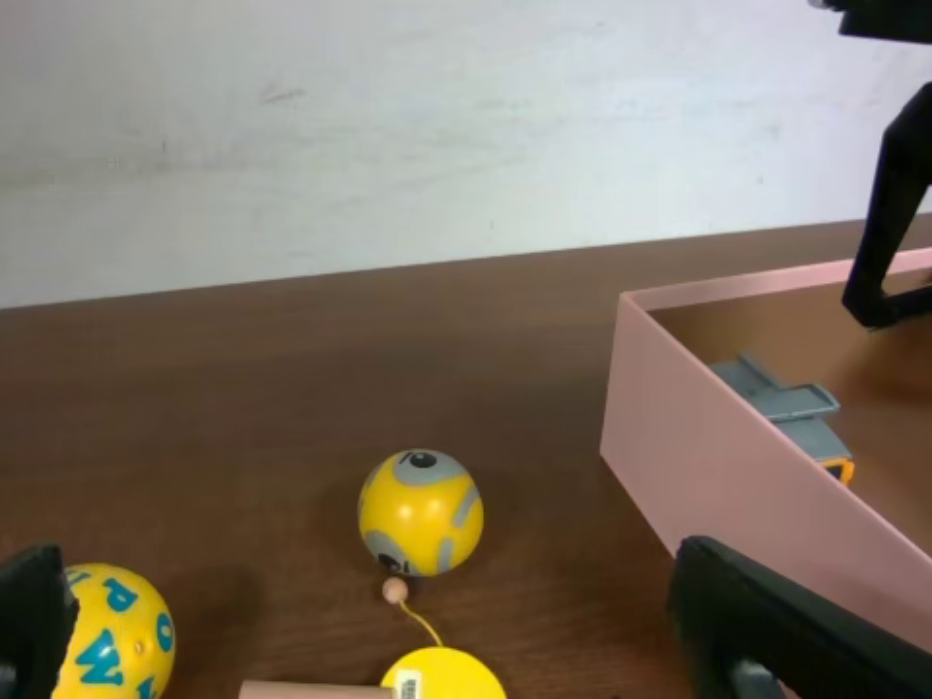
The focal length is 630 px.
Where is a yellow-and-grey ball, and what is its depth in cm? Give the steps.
Position in the image: (420, 503)
Edge pixels: (421, 451), (421, 575)
Apparent size = 575 − 451 = 124 px
True size ≈ 5.3 cm
Depth = focal length × true size / apparent size = 630 × 5.3 / 124 = 26.9 cm
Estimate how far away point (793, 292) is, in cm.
31.5
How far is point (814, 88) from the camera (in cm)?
56.6
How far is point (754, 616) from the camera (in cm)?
7.6
